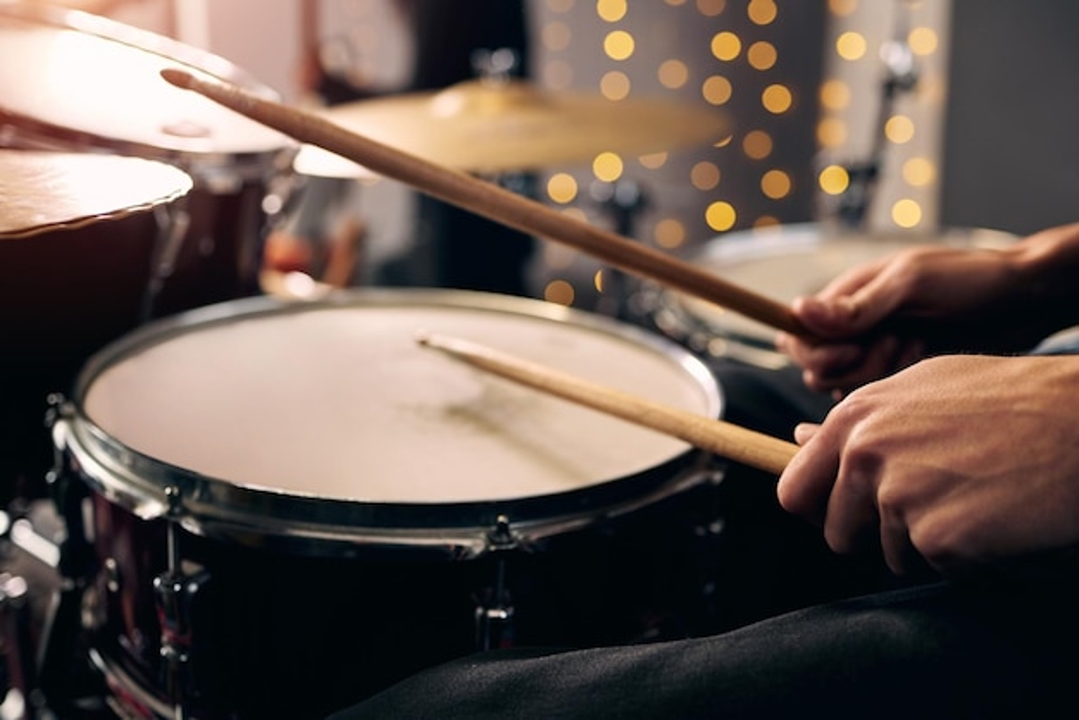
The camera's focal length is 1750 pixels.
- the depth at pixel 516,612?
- 83.9cm
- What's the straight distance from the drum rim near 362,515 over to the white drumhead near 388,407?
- 14.6cm
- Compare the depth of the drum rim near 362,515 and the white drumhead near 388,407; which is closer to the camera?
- the drum rim
